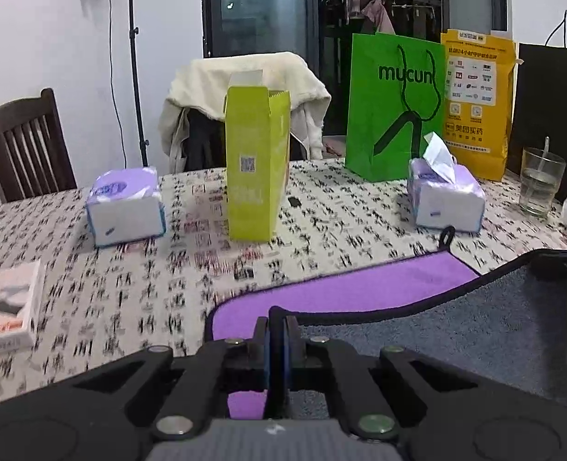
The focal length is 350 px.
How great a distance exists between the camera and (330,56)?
2872 mm

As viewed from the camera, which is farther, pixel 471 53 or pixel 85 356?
pixel 471 53

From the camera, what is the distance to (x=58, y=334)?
263mm

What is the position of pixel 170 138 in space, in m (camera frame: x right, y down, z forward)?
(-0.447, -0.365, 1.279)

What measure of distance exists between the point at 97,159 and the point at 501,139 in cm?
149.9

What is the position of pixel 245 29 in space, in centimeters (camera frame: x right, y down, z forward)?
(-22.1, -120.8, 180.7)

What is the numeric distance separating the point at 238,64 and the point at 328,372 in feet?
4.528

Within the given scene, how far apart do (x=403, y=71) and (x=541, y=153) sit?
29.8cm

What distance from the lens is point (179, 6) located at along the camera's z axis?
150.2cm

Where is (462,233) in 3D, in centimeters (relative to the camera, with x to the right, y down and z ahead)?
(24.8, 0.3, 43.0)

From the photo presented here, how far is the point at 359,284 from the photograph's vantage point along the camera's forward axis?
33.2 centimetres

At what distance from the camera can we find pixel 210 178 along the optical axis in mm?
633

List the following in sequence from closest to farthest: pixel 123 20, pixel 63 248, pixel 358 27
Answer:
pixel 63 248 → pixel 123 20 → pixel 358 27

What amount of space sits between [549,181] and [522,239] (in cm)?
14.2

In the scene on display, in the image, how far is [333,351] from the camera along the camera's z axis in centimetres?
9.1

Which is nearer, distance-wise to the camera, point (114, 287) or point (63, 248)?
point (114, 287)

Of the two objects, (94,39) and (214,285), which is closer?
(214,285)

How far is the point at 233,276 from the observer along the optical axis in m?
0.356

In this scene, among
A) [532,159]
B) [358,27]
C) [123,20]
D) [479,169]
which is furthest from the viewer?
[358,27]

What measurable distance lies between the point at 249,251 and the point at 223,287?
7.3 cm

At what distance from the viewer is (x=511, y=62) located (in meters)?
0.521

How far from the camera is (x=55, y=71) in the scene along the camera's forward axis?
96.5cm

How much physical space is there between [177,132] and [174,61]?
64.0cm
